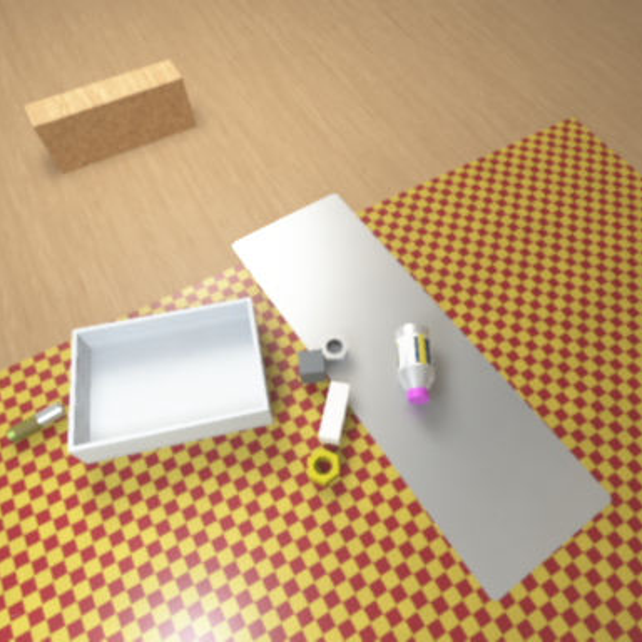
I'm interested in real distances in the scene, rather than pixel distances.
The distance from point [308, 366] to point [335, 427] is 3.6 in.
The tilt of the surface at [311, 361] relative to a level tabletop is 0°.
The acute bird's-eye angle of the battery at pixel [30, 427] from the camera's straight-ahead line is 61°.
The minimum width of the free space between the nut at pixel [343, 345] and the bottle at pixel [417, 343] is 2.6 in.
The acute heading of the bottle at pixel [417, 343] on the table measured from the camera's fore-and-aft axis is 5°.
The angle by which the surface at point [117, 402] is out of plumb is 90°.
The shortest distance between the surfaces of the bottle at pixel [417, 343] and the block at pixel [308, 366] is 4.0 in.
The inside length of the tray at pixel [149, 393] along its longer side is 9.3 in.
